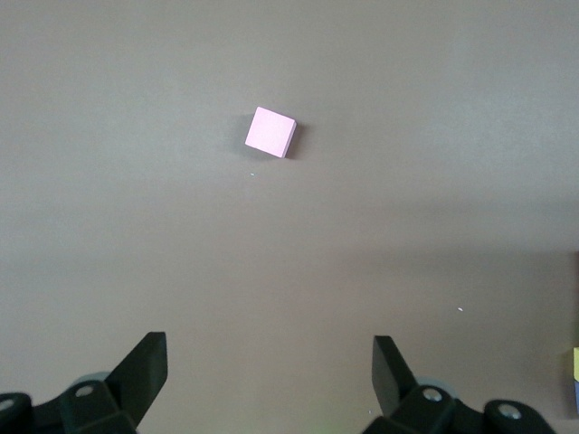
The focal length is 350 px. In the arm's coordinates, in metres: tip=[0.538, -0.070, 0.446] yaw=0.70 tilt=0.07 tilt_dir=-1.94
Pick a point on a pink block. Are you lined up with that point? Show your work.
Pink block: pixel (272, 130)
Where the gripper would land: (303, 224)
Gap right in the image ≈ -0.043 m
Gap up in the image ≈ 0.152 m
Image right, in the arm's axes = (cos(yaw), sin(yaw)) = (cos(0.70), sin(0.70)) = (0.765, 0.644)
Image up, in the arm's axes = (-sin(yaw), cos(yaw)) = (-0.644, 0.765)
Move = gap right × image right + gap up × image up = -0.043 × (0.765, 0.644) + 0.152 × (-0.644, 0.765) = (-0.131, 0.089) m
New position = tip + move = (0.538, -0.070) + (-0.131, 0.089) = (0.407, 0.019) m
Length of the move = √((-0.131)² + 0.089²) = 0.158 m
Lined up (within 0.02 m)? 0.158 ≥ 0.02, so no
